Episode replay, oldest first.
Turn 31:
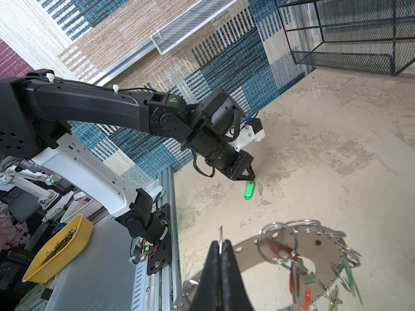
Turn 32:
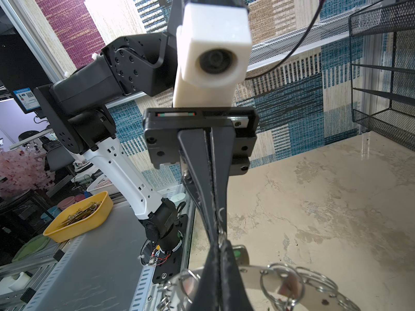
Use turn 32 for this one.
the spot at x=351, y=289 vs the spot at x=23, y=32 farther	spot at x=23, y=32
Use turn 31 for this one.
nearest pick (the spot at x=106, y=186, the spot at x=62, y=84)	spot at x=62, y=84
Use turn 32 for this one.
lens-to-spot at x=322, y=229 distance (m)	0.40
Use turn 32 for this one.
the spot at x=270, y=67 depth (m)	0.59
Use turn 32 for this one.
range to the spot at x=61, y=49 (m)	0.61
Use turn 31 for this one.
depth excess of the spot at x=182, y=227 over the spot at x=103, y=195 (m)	0.10
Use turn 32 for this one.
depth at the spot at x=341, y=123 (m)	0.67
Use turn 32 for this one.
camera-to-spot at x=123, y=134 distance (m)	0.74
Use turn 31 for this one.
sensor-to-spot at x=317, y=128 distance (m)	0.46
